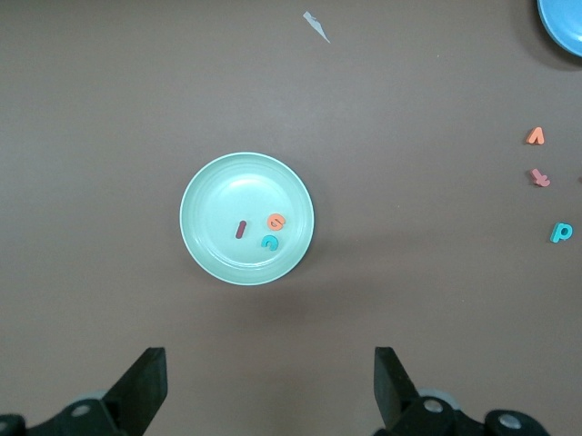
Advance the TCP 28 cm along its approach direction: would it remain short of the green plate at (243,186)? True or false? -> true
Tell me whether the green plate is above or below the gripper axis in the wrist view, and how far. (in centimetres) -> up by 8.3 cm
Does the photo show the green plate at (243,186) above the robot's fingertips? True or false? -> true
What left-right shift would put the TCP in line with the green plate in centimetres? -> left by 6.6 cm
